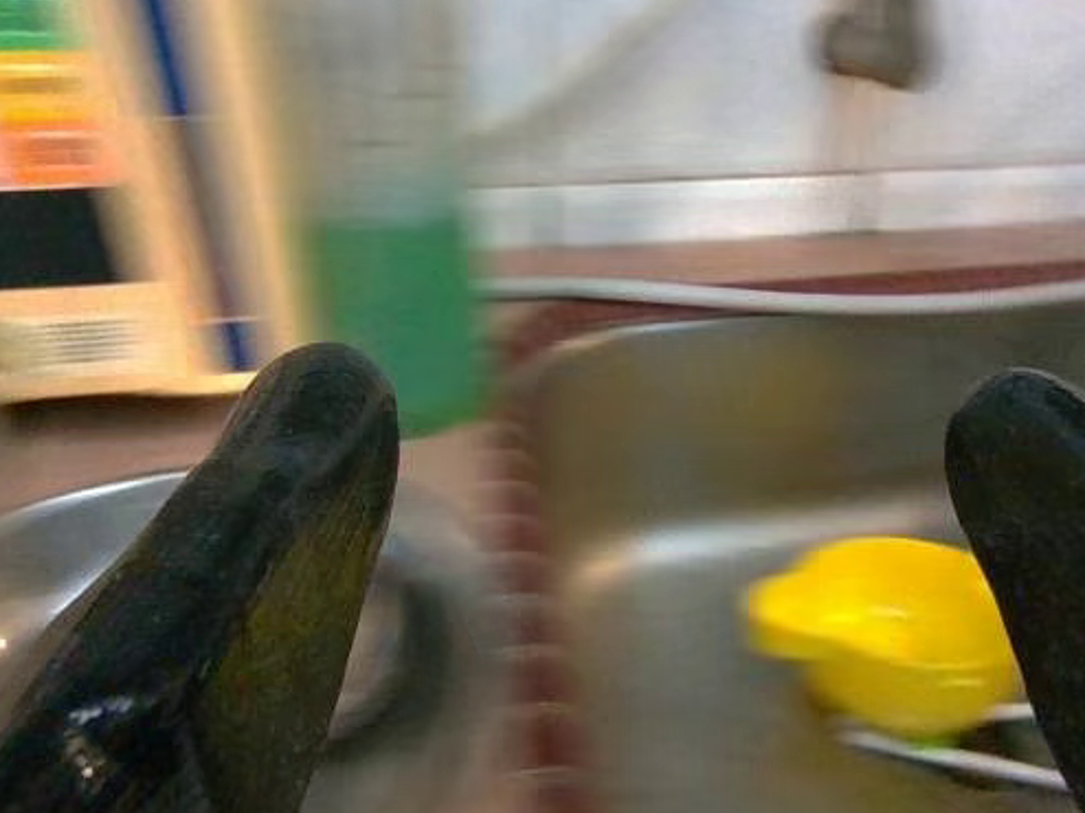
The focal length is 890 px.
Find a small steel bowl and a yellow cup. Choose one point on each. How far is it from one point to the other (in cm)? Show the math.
Small steel bowl: at (16, 554), depth: about 22.5 cm
Yellow cup: at (895, 629), depth: about 40.8 cm
Offset in the image plane: about 29.2 cm
Depth offset = 40.8 - 22.5 = 18.3 cm
Total distance = sqrt(offset in the image plane^2 + depth offset^2) = sqrt(29.2^2 + 18.3^2) = 34.5 cm
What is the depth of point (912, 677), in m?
0.365
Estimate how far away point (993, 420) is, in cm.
9.3
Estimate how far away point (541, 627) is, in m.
0.248
